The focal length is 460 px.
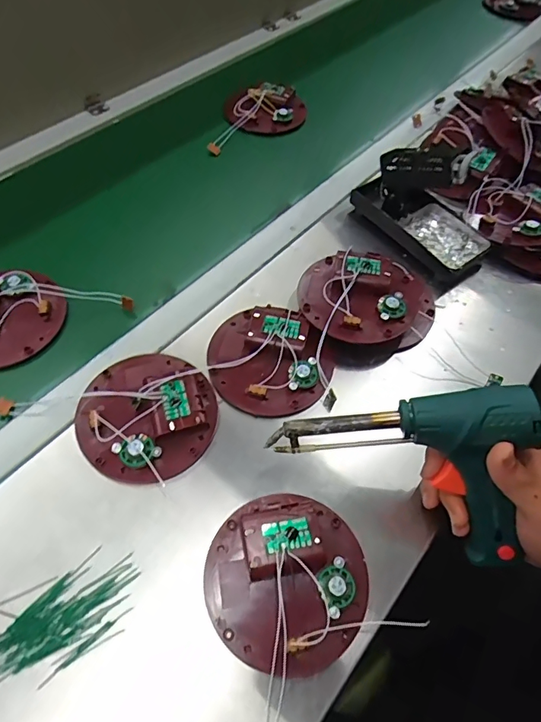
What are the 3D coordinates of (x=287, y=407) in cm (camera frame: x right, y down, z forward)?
(1.6, 4.3, 42.5)

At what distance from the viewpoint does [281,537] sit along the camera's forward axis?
34.7 centimetres

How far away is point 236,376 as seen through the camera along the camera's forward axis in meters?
0.436

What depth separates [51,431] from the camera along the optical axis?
0.405 meters

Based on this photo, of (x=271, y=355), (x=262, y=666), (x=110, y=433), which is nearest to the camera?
(x=262, y=666)

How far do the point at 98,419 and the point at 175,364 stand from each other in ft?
0.291

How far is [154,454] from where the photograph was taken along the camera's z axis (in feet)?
1.274

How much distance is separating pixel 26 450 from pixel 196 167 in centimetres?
59.8

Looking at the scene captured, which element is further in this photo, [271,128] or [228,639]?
[271,128]

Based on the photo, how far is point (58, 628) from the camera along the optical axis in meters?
0.327

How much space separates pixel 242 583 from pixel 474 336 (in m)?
0.335

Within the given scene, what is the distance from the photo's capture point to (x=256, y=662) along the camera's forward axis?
31.8 cm

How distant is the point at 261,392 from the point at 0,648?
0.269 meters

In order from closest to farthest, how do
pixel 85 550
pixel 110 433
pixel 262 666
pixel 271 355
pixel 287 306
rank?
1. pixel 262 666
2. pixel 85 550
3. pixel 110 433
4. pixel 271 355
5. pixel 287 306

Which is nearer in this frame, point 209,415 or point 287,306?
point 209,415

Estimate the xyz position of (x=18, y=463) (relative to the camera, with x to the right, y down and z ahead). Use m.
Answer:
(-0.216, 0.088, 0.391)

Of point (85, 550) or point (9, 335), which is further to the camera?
point (9, 335)

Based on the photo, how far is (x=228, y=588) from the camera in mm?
343

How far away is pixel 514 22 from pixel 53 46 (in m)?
0.971

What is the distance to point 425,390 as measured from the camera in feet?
1.583

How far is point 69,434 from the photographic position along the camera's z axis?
40.3 cm

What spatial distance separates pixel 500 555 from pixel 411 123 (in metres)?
0.607

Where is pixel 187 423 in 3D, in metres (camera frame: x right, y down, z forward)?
(-0.072, 0.054, 0.395)
